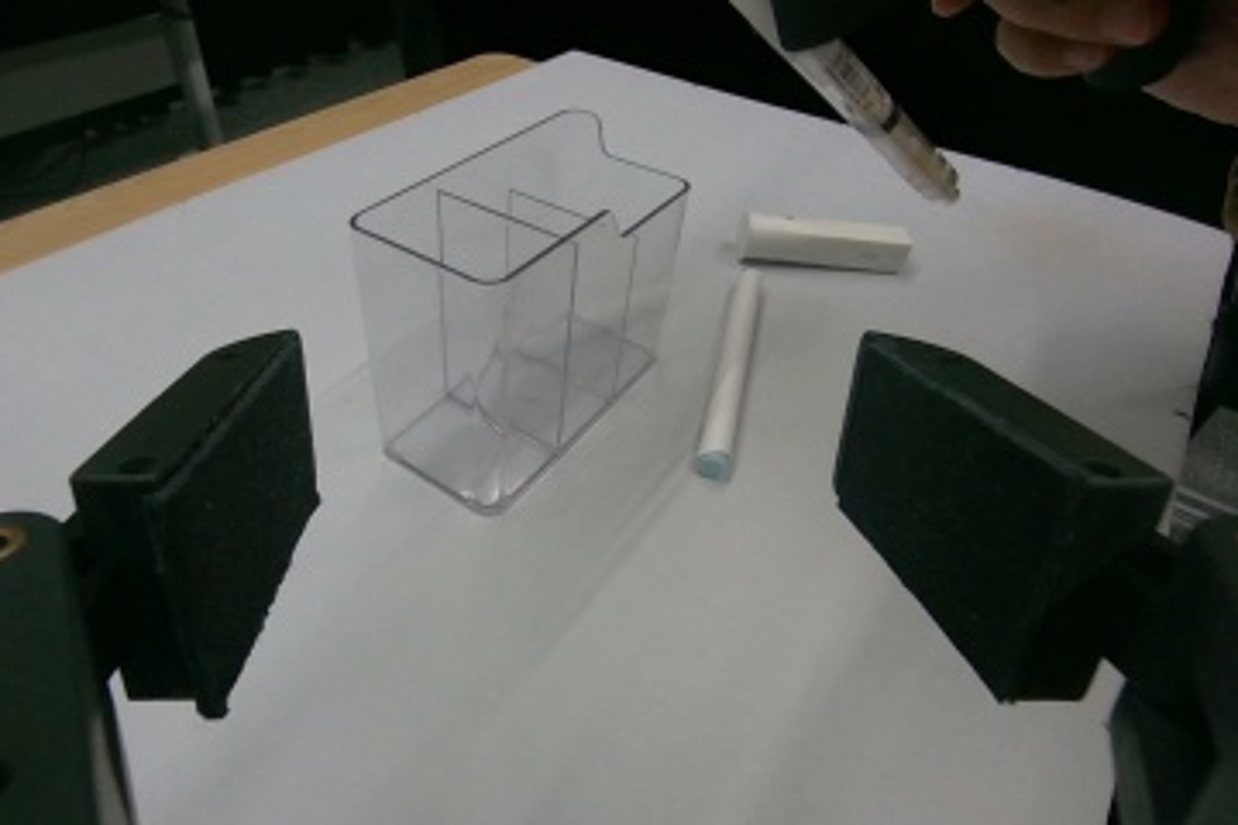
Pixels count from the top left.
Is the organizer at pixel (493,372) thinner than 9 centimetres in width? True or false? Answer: false
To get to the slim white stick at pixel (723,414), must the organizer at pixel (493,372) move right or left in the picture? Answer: right
